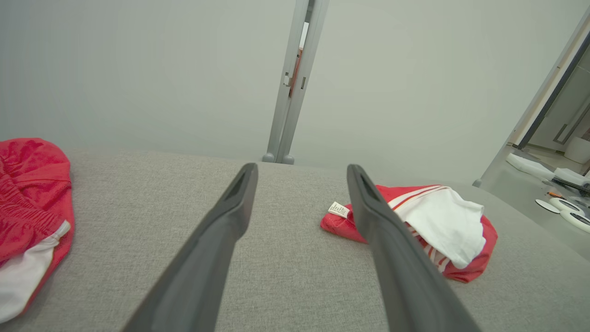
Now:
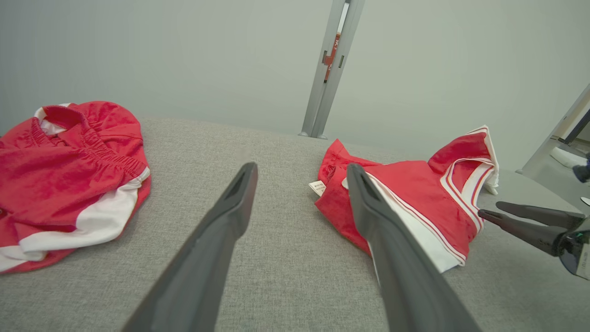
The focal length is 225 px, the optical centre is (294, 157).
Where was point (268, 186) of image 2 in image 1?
hidden
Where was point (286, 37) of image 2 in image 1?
[245, 59]
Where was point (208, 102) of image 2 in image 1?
[165, 125]
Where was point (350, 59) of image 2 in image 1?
[311, 81]
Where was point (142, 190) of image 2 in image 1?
[60, 248]
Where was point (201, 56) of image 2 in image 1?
[156, 78]
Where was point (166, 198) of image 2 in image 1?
[88, 255]
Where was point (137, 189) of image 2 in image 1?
[53, 247]
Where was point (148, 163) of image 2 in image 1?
[73, 212]
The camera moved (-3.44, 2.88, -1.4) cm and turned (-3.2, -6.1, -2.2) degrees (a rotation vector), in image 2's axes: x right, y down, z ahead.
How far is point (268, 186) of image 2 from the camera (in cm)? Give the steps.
In image 1: hidden, so can't triangulate
Estimated depth ≈ 28.3 cm
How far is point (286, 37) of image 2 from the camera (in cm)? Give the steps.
In image 1: (245, 59)
Lens distortion: small
With the camera's turn undone = (245, 59) rotated by (3.2, 6.1, 2.2) degrees = (273, 44)
Disparity in x = 273 - 286 = -13 px
Pixels from centre = 273 - 294 = -21 px
Depth = (focal length · move right - pixels from centre · move ahead) / disparity = (225 · (-3.44) - (-21) · (-1.4)) / (-13) = (-774 - 29.4) / (-13) = -803.4 / (-13) = 61.8 cm
